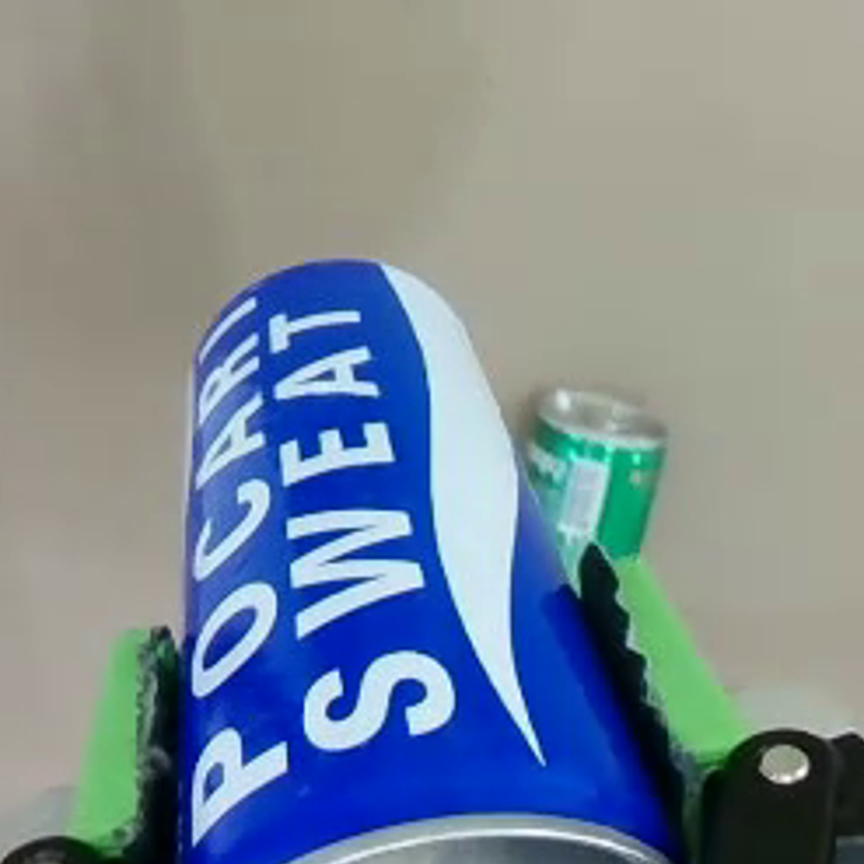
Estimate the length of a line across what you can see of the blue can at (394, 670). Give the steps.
Actual span ≈ 4.2 cm
Edges: (181, 685), (593, 657)
Span in pixels = √((593 − 181)² + (685 − 657)²) = 413 px
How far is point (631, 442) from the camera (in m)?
0.458
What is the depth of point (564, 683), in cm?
11.4
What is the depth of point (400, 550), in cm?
13.0
